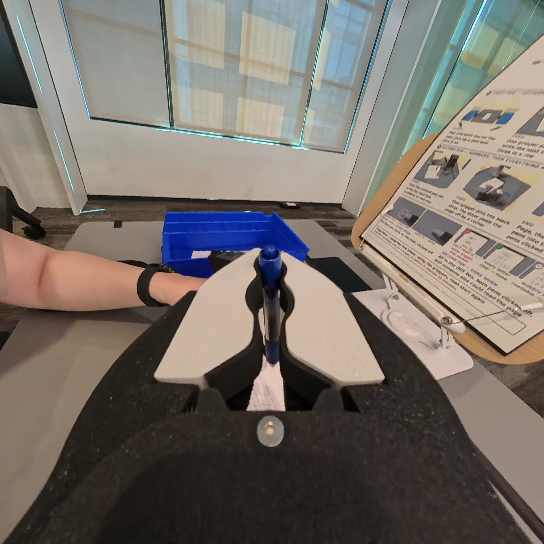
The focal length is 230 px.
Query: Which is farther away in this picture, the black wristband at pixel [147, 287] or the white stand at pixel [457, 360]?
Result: white stand
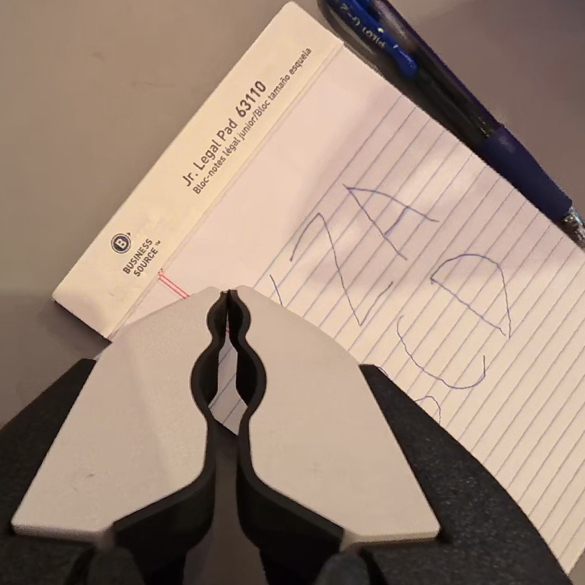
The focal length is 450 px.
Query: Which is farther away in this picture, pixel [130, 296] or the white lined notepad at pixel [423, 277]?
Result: white lined notepad at pixel [423, 277]
